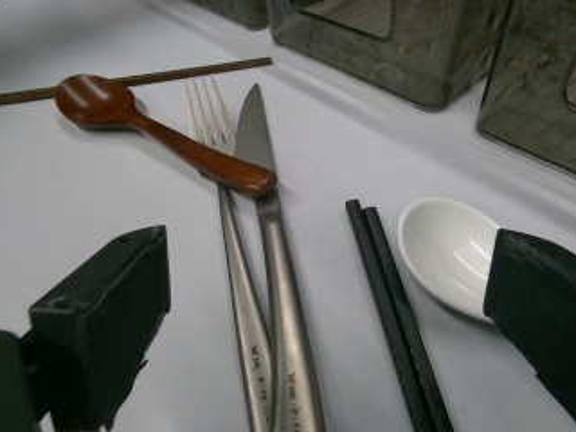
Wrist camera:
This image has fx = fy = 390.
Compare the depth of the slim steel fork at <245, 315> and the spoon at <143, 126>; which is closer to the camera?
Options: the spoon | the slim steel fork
the slim steel fork
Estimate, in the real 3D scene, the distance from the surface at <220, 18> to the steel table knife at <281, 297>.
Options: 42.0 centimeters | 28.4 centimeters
28.4 centimeters
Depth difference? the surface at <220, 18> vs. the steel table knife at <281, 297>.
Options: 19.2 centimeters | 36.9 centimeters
19.2 centimeters
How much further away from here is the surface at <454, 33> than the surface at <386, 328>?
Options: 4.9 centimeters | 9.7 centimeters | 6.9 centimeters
4.9 centimeters
